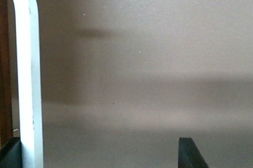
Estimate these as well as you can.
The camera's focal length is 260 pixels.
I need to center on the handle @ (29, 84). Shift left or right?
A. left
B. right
A. left
